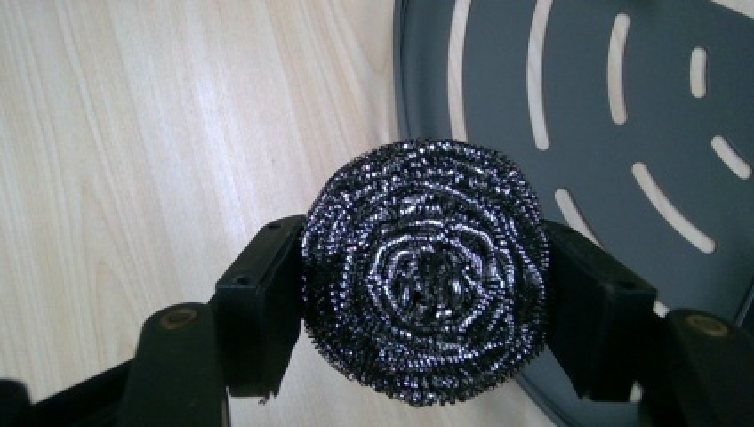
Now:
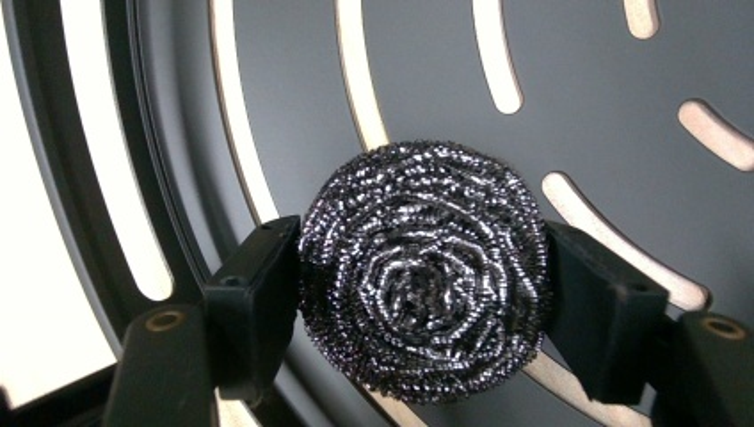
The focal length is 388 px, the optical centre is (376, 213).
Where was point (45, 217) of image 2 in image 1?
[300, 130]
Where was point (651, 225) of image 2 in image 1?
[687, 199]
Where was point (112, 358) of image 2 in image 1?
hidden
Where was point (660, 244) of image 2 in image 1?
[690, 211]
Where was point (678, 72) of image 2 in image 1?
[712, 117]
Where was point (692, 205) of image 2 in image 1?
[710, 192]
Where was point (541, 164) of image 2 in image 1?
[630, 154]
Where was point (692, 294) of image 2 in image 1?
[704, 243]
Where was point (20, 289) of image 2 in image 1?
[269, 175]
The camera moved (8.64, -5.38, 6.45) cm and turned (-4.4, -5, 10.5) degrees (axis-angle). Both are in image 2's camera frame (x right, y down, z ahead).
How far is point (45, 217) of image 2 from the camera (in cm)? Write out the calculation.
Same point in image 1: (300, 130)
Lens distortion: small
Without the rotation = (300, 130) rotated by (4.4, 5, -10.5) degrees = (317, 112)
Shift in x = 317 − 45 = 272 px
Pixels from centre = 317 − 376 = -59 px
Depth = (focal length × move right − pixels from centre × move ahead) / shift = (388 × 8.64 − (-59) × 6.45) / 272 = (3352.32 − (-380.55)) / 272 = 3732.87 / 272 = 13.7 cm
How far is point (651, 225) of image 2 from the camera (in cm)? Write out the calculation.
Same point in image 1: (687, 199)
Lens distortion: small
Without the rotation = (687, 199) rotated by (4.4, 5, -10.5) degrees = (740, 102)
Shift in y = 102 − 225 = -123 px
Pixels from centre = 102 − 213 = -111 px
Depth = (focal length × move down − pixels from centre × move ahead) / shift = (388 × (-5.38) − (-111) × 6.45) / (-123) = (-2087.44 − (-715.95)) / (-123) = -1371.49 / (-123) = 11.2 cm
